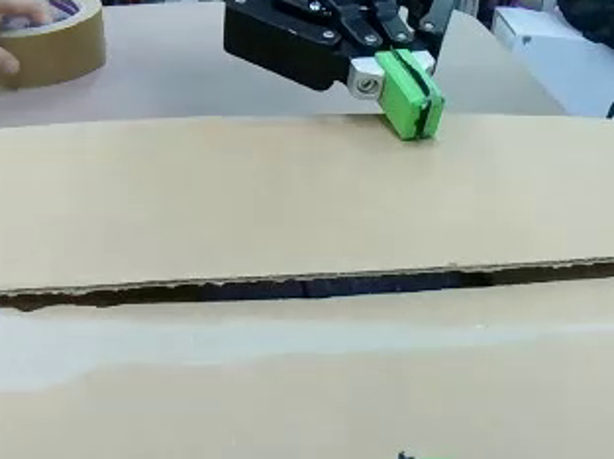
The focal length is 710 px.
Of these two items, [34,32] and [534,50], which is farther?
[534,50]

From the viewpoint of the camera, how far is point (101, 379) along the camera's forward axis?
17.3 cm

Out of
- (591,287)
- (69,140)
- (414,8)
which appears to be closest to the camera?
(591,287)

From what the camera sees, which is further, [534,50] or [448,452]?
[534,50]

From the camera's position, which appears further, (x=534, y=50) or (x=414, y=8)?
(x=534, y=50)

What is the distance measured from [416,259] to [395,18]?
145mm

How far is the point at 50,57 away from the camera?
1.852 feet

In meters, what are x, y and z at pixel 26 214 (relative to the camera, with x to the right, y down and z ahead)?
(-0.101, -0.007, 0.243)

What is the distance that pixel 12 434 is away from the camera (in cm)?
15.7

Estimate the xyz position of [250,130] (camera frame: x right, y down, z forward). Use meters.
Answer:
(-0.025, -0.043, 0.303)

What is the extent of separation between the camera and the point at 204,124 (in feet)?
1.009

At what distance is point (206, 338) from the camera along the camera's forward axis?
20.0 centimetres

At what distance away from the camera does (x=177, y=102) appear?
552 mm

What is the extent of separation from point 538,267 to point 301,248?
0.084 meters

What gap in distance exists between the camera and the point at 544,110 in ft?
1.920

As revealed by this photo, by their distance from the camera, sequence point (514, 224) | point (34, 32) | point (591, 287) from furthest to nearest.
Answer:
point (34, 32) → point (514, 224) → point (591, 287)

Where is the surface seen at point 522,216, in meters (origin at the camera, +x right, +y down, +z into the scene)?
(0.080, -0.006, 0.258)

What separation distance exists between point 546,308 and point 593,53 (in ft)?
6.295

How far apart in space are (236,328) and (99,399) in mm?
49

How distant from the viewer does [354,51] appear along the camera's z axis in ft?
1.022

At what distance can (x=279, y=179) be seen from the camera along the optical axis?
0.888ft

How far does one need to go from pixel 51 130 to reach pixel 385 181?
0.483 feet

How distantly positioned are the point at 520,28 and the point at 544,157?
1792 mm
